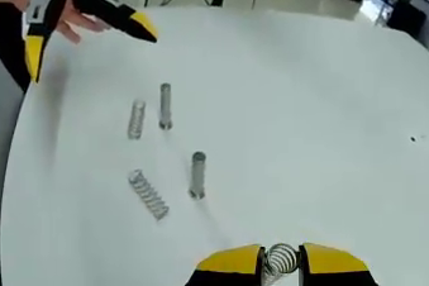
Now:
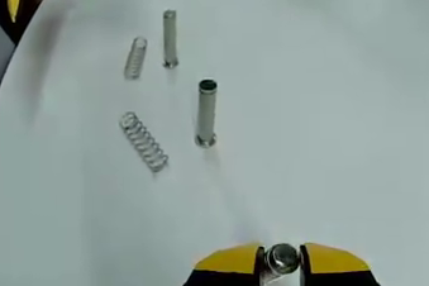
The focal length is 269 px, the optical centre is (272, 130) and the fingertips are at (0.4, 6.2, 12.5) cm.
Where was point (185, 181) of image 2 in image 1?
[182, 227]
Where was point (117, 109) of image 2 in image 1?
[122, 165]
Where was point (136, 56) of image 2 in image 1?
[136, 117]
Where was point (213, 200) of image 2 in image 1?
[204, 241]
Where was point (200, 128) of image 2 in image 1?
[193, 185]
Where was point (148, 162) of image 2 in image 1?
[153, 210]
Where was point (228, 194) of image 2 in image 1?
[216, 236]
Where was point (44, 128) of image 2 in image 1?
[60, 178]
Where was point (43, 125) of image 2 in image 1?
[58, 176]
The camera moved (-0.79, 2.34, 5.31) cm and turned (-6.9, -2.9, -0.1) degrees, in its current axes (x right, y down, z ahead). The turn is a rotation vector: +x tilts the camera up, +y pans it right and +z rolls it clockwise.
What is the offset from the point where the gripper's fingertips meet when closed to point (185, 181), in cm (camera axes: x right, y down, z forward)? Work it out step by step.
Same point in image 1: (182, 227)
Lens distortion: too large to triangulate
Estimated depth ≈ 17.8 cm
Right of the camera ≈ -6.1 cm
Down from the camera ≈ 3.6 cm
From the fingertips = (right, down, depth) − fingertips = (-6.1, 3.6, 17.8) − (0.4, 6.2, 12.5) = (-6.5, -2.6, 5.3) cm
Between the fingers? no
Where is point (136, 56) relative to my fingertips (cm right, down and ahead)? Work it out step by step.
Same point in image 1: (136, 117)
Lens distortion: too large to triangulate
Estimated depth ≈ 23.6 cm
Right of the camera ≈ -13.7 cm
Down from the camera ≈ -7.4 cm
From the fingertips = (right, down, depth) − fingertips = (-13.7, -7.4, 23.6) − (0.4, 6.2, 12.5) = (-14.1, -13.6, 11.1) cm
Between the fingers? no
